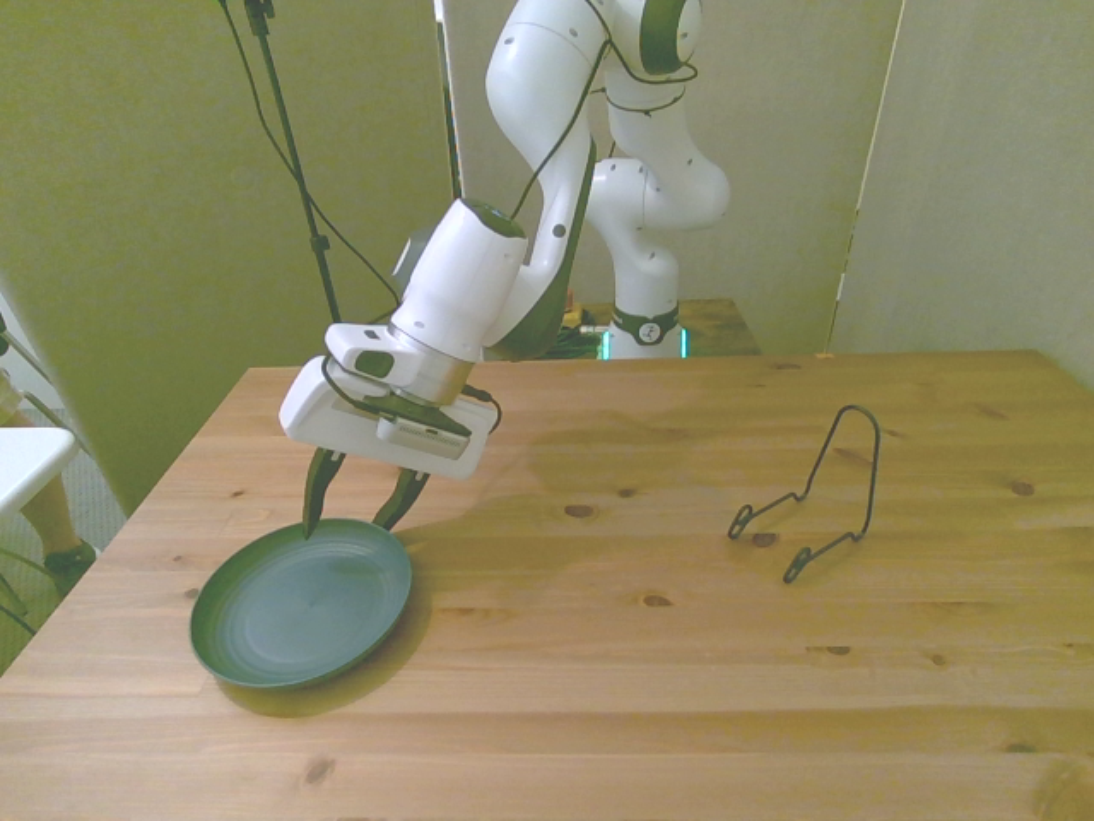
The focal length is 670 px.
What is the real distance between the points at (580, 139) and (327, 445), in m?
0.397
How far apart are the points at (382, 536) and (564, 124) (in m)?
0.454
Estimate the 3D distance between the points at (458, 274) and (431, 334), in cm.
5.7
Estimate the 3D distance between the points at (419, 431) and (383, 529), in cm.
11.2
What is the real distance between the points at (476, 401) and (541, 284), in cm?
13.6
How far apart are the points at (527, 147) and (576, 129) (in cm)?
5.8
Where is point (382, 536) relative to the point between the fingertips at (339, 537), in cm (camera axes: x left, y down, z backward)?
-3.9, 0.1, -1.3
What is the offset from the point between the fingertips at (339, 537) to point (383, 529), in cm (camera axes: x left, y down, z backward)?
-4.1, -0.6, -1.1
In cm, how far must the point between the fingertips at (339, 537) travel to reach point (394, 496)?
6.5
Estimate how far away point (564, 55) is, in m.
0.665
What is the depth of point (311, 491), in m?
0.614
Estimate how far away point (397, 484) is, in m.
0.674
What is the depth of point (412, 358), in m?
0.581
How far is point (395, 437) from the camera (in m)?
0.627
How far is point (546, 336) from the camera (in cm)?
68.6
